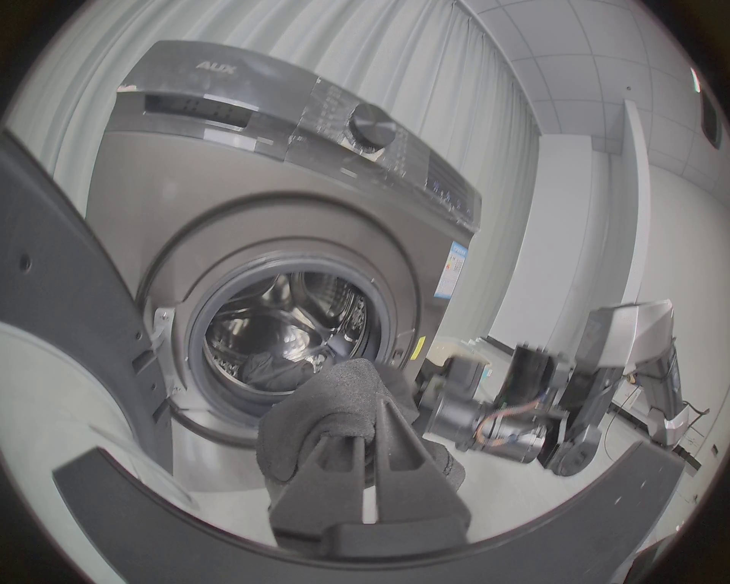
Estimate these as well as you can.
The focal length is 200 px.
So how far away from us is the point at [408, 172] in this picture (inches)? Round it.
The z-distance from the camera to the point at [408, 172] is 9 inches.
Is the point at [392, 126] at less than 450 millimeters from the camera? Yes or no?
Yes
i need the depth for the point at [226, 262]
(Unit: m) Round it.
The point at [226, 262] appears at a camera distance of 0.19 meters.
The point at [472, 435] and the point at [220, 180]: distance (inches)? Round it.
The distance from the point at [472, 435] to the point at [220, 180] is 13 inches.
